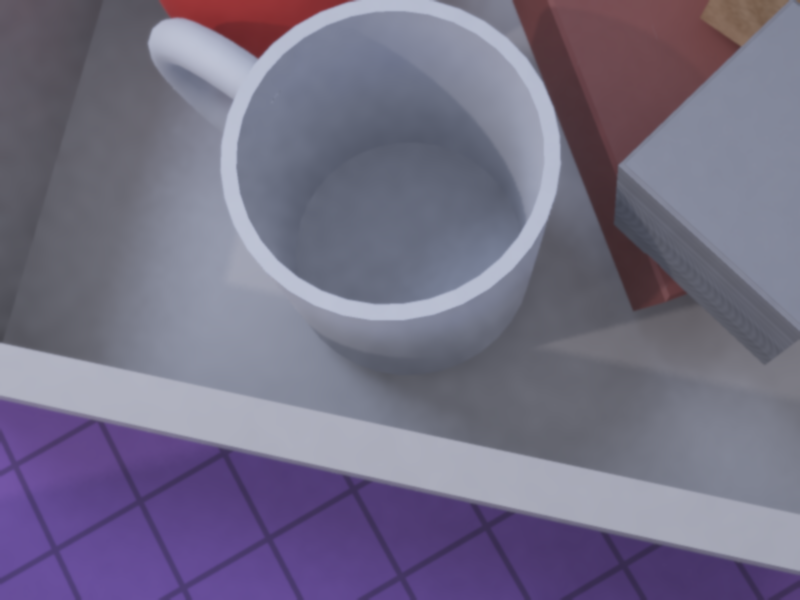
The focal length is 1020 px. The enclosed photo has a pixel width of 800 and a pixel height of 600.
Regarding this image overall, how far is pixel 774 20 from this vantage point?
189mm

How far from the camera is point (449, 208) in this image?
0.269 m

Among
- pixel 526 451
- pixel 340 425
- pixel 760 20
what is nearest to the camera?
pixel 340 425

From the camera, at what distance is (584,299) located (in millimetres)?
266

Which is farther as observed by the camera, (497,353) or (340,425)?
(497,353)

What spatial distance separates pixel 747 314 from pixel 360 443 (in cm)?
7.9

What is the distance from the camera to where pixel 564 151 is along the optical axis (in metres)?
0.275

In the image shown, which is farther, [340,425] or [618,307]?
[618,307]

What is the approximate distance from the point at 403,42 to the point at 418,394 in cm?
9.3

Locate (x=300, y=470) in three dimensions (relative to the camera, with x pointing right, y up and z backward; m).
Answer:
(-0.026, -0.044, -0.265)

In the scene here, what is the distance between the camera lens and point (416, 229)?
10.58 inches

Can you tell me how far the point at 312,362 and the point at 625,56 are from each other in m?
0.109

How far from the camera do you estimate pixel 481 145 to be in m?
0.255

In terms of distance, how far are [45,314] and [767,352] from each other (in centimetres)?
18.3

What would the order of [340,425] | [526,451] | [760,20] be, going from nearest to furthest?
[340,425] < [760,20] < [526,451]

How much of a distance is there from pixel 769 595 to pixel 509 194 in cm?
11.9

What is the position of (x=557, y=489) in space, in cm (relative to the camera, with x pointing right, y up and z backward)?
(2.9, -3.5, -18.7)

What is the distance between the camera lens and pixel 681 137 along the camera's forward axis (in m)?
0.189

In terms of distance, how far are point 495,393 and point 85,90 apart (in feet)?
0.466

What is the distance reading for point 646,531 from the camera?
0.184 m

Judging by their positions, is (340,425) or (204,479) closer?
(340,425)

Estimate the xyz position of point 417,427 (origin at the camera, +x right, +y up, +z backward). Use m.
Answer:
(0.004, -0.033, -0.262)

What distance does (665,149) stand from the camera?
18.9cm
